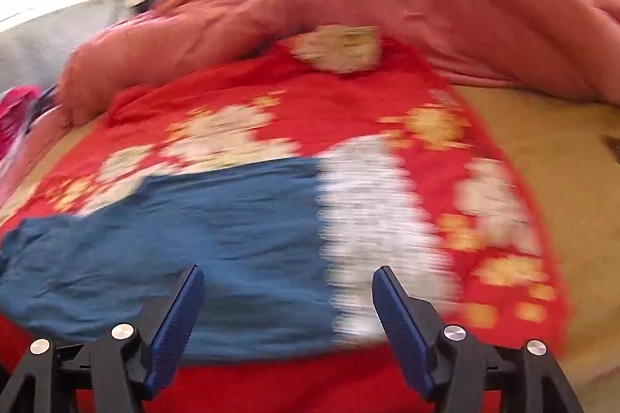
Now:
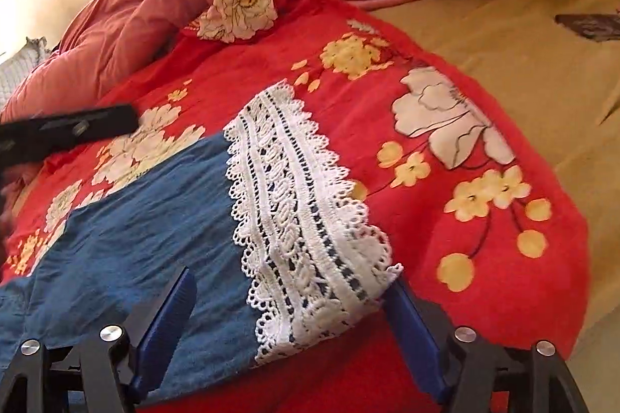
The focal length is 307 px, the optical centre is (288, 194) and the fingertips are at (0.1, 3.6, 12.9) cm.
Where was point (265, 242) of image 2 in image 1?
[350, 263]
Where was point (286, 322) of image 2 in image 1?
[363, 322]
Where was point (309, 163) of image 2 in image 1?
[396, 213]
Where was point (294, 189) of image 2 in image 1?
[380, 229]
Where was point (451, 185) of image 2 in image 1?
[488, 258]
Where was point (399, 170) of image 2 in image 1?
[454, 237]
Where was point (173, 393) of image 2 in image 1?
[250, 356]
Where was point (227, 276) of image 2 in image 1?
[312, 279]
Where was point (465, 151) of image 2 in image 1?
[503, 237]
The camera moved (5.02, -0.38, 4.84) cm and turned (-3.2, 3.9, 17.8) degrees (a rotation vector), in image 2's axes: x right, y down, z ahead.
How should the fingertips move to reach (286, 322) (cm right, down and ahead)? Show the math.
Match in image 1: (363, 322)
Lens distortion: too large to triangulate
Depth ≈ 11.6 cm
Right of the camera ≈ -0.1 cm
Down from the camera ≈ 5.1 cm
Offset = (right, down, depth) - fingertips = (-0.1, 5.1, 11.6) - (0.1, 3.6, 12.9) = (-0.2, 1.5, -1.3) cm
If I closed now, would that point be between the fingertips? maybe
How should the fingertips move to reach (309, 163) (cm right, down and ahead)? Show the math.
Match in image 1: (396, 213)
Lens distortion: too large to triangulate
Depth ≈ 16.0 cm
Right of the camera = (x - centre x) · depth / focal length = (309 - 288) · 16.0 / 307 = 1.1 cm
Down from the camera = (y - centre y) · depth / focal length = (163 - 194) · 16.0 / 307 = -1.6 cm
Offset = (right, down, depth) - fingertips = (1.1, -1.6, 16.0) - (0.1, 3.6, 12.9) = (1.0, -5.2, 3.1) cm
If I closed now, would that point be between the fingertips? no
